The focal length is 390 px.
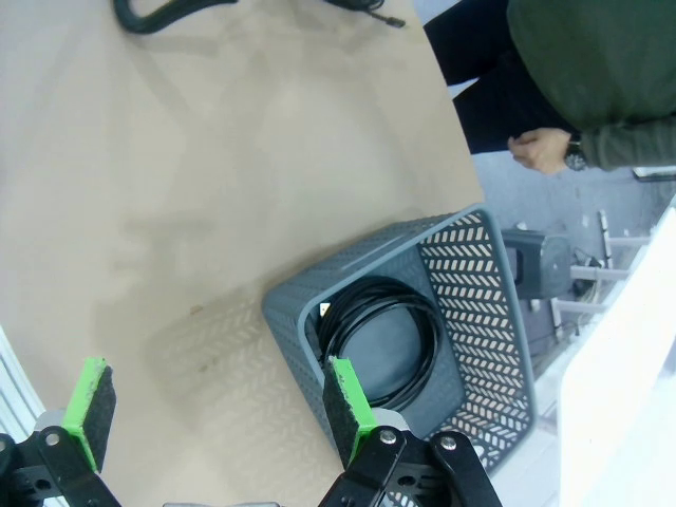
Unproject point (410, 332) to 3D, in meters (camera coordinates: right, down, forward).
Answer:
(0.088, 0.075, 0.423)

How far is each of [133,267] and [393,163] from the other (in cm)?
28.4

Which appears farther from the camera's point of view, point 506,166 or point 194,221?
point 506,166

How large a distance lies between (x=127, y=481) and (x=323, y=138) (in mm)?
444

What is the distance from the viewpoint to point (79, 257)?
33.7cm

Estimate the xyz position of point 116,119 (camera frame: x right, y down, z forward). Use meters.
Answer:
(-0.233, -0.157, 0.352)

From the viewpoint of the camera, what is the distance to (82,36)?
1.013 ft

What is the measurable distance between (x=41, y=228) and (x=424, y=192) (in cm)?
39.6

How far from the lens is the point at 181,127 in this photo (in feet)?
1.204

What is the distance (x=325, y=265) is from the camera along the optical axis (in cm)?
33.9

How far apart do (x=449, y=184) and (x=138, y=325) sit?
34.7 centimetres

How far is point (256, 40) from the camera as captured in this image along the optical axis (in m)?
0.369

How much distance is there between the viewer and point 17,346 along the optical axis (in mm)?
321

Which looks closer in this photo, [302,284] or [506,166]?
[302,284]

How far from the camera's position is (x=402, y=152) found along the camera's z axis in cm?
36.9

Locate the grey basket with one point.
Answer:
(481, 316)

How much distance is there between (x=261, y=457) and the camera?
1.197 ft

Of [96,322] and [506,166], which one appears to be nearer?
[96,322]
